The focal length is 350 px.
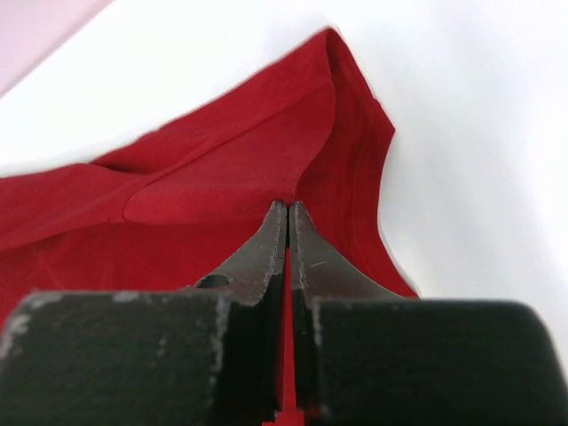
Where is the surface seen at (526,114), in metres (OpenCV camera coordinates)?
(0.180, -0.076, 0.258)

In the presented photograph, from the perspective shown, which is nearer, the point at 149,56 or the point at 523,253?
the point at 523,253

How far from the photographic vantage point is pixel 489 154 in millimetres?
264

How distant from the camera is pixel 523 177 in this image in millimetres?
254

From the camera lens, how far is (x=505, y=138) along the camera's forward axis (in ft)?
0.858

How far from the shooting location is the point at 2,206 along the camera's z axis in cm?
43.5

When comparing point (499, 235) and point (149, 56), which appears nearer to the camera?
point (499, 235)

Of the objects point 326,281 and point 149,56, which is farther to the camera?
point 149,56

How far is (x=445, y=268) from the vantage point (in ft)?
0.868

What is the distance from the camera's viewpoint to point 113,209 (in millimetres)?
391

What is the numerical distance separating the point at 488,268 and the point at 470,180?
2.66 inches

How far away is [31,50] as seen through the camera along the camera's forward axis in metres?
0.381

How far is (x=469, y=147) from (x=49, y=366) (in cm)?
29.6

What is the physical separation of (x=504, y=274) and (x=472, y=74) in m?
0.159

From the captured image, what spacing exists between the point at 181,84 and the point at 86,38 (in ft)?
0.394

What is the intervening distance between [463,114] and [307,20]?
179 mm

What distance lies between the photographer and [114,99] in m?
0.433

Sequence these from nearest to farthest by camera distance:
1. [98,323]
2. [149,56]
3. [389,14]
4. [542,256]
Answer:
1. [98,323]
2. [542,256]
3. [389,14]
4. [149,56]

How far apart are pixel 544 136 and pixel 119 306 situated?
30.6 cm

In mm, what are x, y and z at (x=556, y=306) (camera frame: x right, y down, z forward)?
(185, 63, 236)

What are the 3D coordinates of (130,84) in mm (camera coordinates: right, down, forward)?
(-194, -162, 426)

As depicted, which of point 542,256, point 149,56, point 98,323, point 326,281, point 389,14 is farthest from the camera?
point 149,56

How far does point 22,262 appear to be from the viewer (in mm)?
422
